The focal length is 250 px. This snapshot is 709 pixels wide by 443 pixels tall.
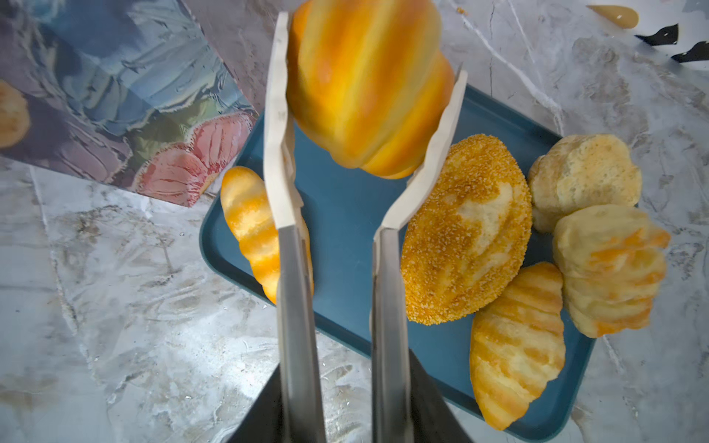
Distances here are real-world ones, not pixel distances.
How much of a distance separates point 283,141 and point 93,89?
0.12 meters

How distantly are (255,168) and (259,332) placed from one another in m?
0.15

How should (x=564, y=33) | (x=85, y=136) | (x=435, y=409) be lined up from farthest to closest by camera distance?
(x=564, y=33)
(x=85, y=136)
(x=435, y=409)

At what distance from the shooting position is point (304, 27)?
90mm

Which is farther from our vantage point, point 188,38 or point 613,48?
point 613,48

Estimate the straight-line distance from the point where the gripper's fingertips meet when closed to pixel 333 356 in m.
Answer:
0.16

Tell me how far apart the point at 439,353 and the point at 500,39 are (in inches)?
12.77

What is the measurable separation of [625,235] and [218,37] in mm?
390

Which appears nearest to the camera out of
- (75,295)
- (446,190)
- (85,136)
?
(85,136)

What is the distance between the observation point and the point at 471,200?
0.20 meters

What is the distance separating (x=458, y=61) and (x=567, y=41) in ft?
0.44

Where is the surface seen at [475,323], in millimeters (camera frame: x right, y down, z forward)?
(118, 91, 232)

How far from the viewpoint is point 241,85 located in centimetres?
25.9

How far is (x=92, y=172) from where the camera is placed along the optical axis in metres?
0.14

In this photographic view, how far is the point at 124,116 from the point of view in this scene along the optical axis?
14.7 cm

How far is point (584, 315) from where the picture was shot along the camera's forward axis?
0.21 m

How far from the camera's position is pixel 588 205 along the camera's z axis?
8.28 inches

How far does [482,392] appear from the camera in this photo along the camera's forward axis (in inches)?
8.50

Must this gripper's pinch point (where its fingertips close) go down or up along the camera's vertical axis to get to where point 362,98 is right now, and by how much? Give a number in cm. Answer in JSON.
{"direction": "up", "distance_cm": 9.1}

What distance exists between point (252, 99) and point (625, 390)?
1.547ft

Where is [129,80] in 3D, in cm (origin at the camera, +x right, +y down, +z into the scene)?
(-12.4, -7.3, 14.0)

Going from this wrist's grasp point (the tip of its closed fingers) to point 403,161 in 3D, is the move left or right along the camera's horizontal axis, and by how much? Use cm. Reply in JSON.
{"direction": "right", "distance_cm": 2.4}

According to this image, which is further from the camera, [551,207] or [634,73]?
[634,73]

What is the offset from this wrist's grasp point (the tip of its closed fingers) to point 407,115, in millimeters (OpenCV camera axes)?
(24, -88, 2)

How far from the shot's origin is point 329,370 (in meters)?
0.24

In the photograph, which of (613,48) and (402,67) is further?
(613,48)

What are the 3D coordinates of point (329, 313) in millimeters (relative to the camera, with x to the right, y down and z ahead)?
(-19, 84, 237)
